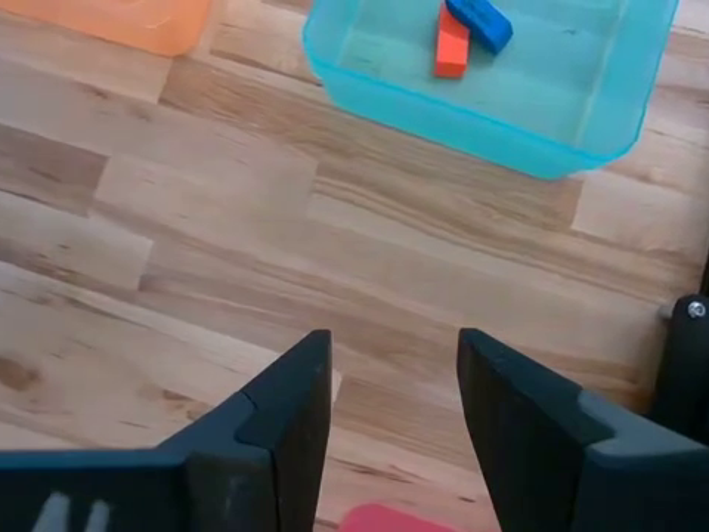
Question: Estimate depth: the blue eraser located at (479,22). Answer in a sentence.
Answer: The range from the camera to the blue eraser located at (479,22) is 311 mm.

Question: How far into the scene is the red-orange eraser located at (451,48), counting from the camera? Answer in a sentence.
Answer: The distance from the camera to the red-orange eraser located at (451,48) is 316 mm.

Question: How far is it from the red-orange eraser located at (451,48) over to the blue eraser located at (479,22)? Answer in a sentence.
Answer: The segment joining the red-orange eraser located at (451,48) and the blue eraser located at (479,22) has a length of 23 mm.

Question: I'd like the distance from the camera to pixel (34,365). Answer in a sentence.
Answer: Relative to the camera, pixel (34,365) sits at a depth of 307 mm.

Question: Please report the distance between the lens and pixel (508,48). Answer in a sentence.
Answer: Looking through the camera, pixel (508,48) is about 325 mm away.

Question: I want to know how far pixel (359,451) is from the camera. Answer in a sentence.
Answer: The camera sees pixel (359,451) at a depth of 296 mm.

Question: Is the separation between pixel (305,263) and the camera under 400 mm?
Answer: yes

Question: Compute the norm of the vector from pixel (470,482) to pixel (359,451). Answer in a sentence.
Answer: The distance from pixel (470,482) to pixel (359,451) is 70 mm.

